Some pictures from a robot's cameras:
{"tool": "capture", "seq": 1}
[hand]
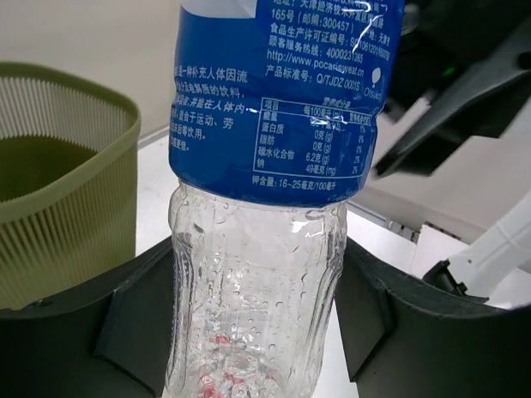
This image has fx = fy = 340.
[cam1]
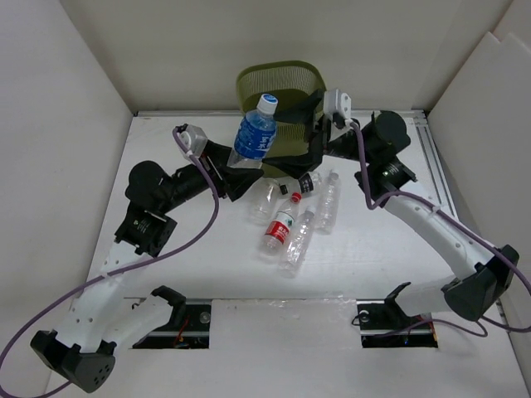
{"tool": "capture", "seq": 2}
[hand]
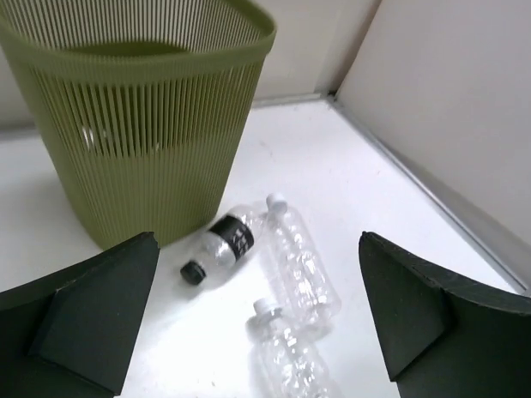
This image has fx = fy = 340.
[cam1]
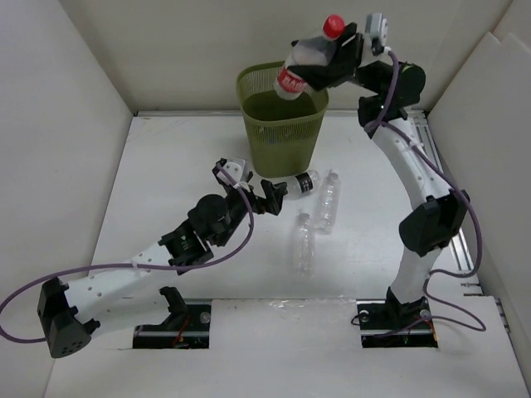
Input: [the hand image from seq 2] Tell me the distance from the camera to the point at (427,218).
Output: 66.6 cm.
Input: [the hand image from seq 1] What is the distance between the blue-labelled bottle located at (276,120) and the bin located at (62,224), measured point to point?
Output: 32.0 cm.
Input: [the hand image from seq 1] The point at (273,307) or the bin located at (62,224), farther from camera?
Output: The bin located at (62,224).
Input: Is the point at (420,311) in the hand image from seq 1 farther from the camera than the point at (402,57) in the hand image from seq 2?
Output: No.
